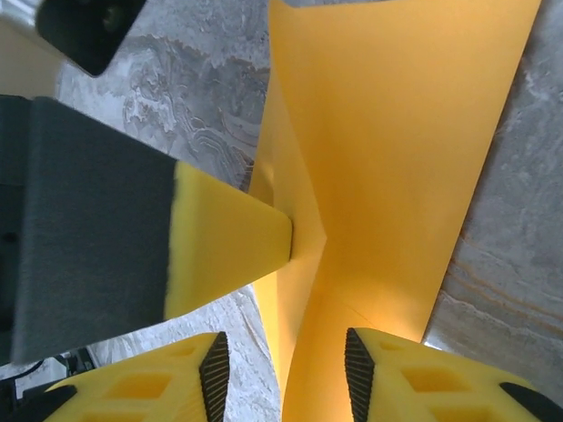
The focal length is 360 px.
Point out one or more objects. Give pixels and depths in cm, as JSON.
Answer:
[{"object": "paper", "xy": [390, 130], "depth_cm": 10.7}]

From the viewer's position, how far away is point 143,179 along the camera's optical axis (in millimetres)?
76

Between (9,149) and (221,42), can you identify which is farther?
(221,42)

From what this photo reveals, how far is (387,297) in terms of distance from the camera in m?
0.110

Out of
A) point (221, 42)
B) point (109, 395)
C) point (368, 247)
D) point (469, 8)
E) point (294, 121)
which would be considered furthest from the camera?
point (221, 42)

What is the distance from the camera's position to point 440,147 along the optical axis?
9.5 centimetres

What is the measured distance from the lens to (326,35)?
0.125 meters

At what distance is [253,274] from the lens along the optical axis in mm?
96

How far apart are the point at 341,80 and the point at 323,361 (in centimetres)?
10.0

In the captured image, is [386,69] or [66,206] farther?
[386,69]

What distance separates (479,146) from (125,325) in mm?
93

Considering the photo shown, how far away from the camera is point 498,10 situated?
0.084 m

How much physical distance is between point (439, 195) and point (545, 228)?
0.083ft

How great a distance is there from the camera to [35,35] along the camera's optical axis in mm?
105

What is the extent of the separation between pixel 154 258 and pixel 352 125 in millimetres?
76

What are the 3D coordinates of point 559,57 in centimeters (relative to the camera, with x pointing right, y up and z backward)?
(6.0, 3.3, -7.5)

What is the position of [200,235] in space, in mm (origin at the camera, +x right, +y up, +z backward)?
(-18, -5, -81)

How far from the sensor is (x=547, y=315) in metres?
0.079
